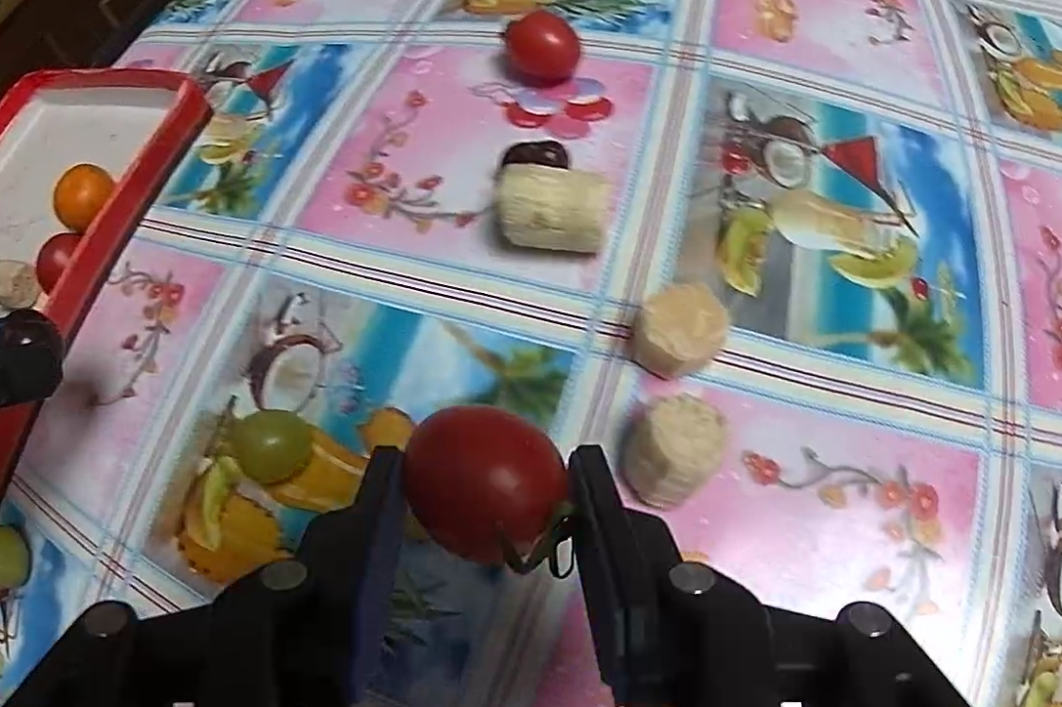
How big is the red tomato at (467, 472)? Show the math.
Real size: about 3.2 cm
Edges: (411, 436), (549, 525)
Size in the image = sqrt((549 - 411)^2 + (525 - 436)^2) = 164 px
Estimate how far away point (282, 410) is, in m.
0.187
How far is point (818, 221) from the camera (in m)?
0.198
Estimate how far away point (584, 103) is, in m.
0.245
